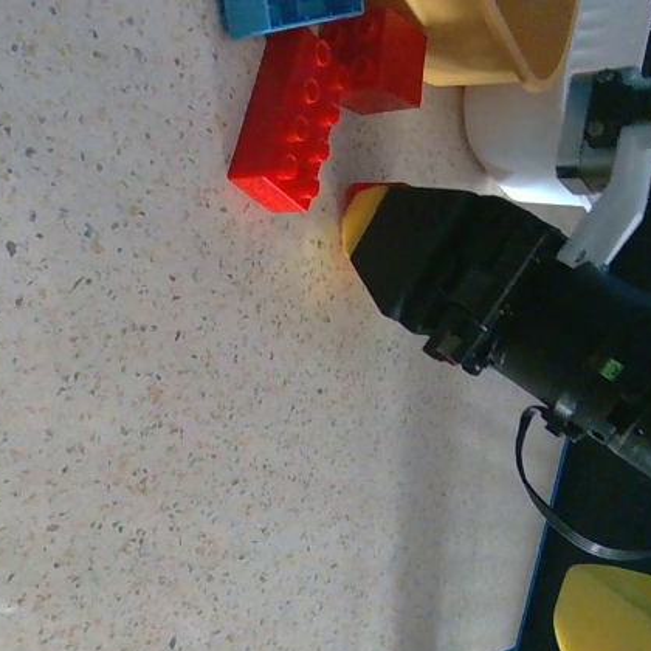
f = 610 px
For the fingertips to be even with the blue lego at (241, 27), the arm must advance 18 cm.
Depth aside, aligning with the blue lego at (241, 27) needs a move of 1 cm left and 9 cm up.
